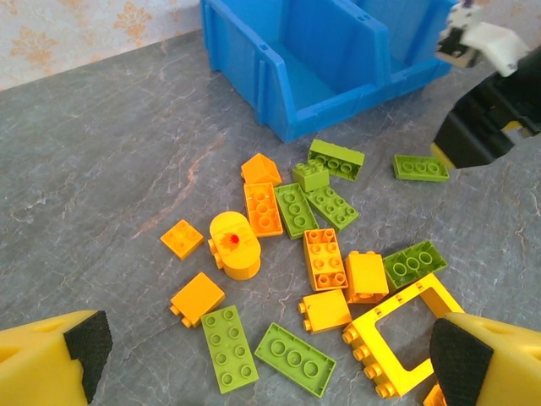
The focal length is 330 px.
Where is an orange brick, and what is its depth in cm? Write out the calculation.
Location: (262, 207)
Edges: (248, 212), (277, 206)
Span in the image = √((277 - 248)² + (212 - 206)²) = 30 px
Real span ≈ 3.2 cm
Depth = focal length × real span / span in the image = 330 × 3.2 / 30 = 35.2 cm
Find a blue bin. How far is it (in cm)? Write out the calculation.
Location: (310, 63)
Edges: (221, 71), (449, 71)
Span in the image = 449 - 221 = 228 px
Real span ≈ 33.1 cm
Depth = focal length × real span / span in the image = 330 × 33.1 / 228 = 47.9 cm
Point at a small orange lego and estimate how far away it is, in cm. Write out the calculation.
Location: (183, 238)
Edges: (171, 249), (193, 228)
Span in the image = √((193 - 171)² + (249 - 228)²) = 30 px
Real span ≈ 3.0 cm
Depth = focal length × real span / span in the image = 330 × 3.0 / 30 = 33.0 cm
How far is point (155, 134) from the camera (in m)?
0.43
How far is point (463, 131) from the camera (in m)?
0.30
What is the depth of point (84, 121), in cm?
43.5
